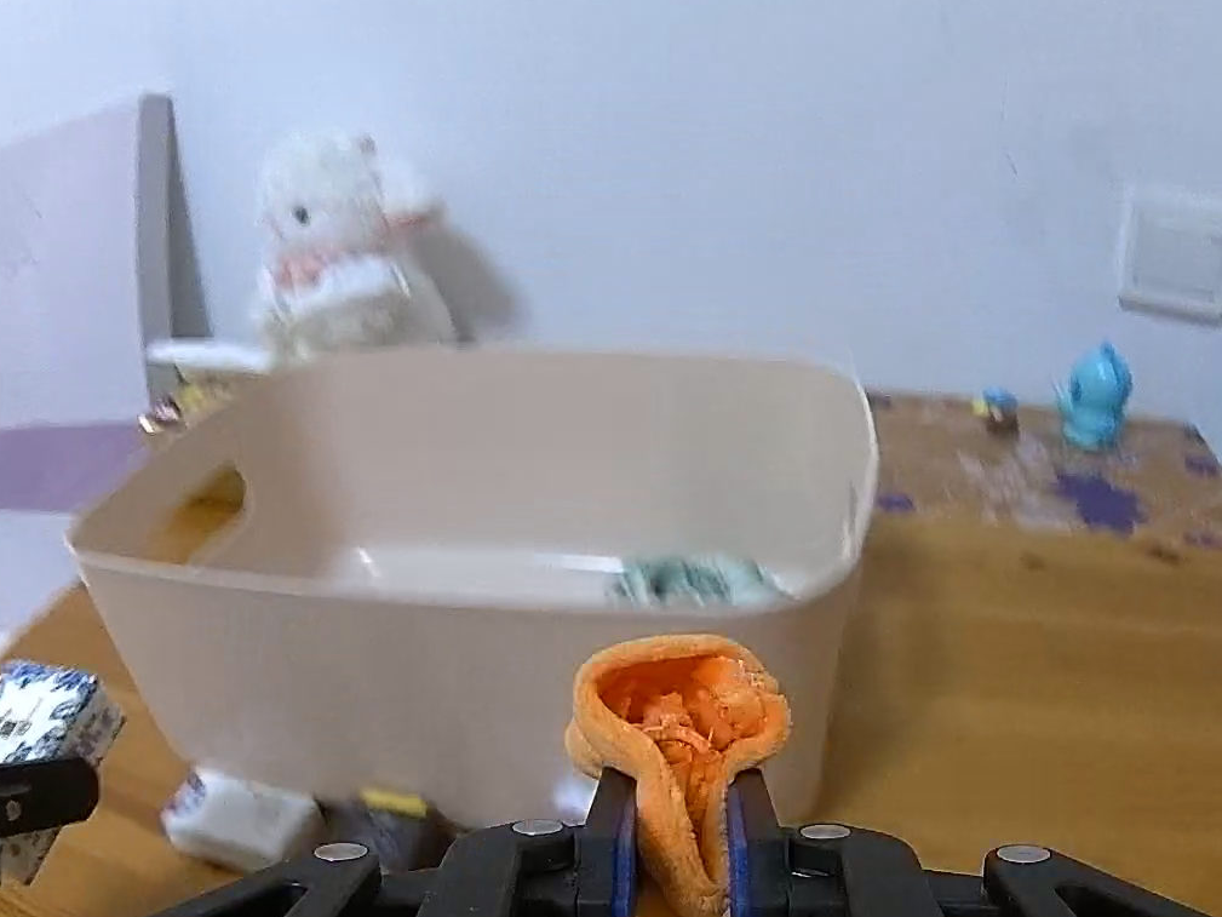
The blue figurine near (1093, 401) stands 62mm high.
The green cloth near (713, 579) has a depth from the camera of 373mm.
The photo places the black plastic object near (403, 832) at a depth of 279mm.
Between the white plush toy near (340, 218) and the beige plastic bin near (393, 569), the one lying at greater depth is the white plush toy.
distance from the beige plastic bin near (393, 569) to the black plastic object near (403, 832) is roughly 216mm
